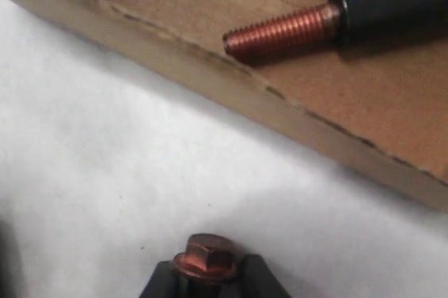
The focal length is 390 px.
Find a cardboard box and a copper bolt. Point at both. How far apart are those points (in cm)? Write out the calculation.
Cardboard box: pixel (374, 108), depth ≈ 11.1 cm
Copper bolt: pixel (313, 25), depth ≈ 10.2 cm
Gap across the image ≈ 2.9 cm
Depth gap = 11.1 - 10.2 = 0.9 cm
Total distance = √(gap across the image² + depth gap²) = √(2.9² + 0.9²) = 3.0 cm
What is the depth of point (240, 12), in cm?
11.3
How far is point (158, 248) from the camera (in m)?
0.124
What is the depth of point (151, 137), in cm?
12.2
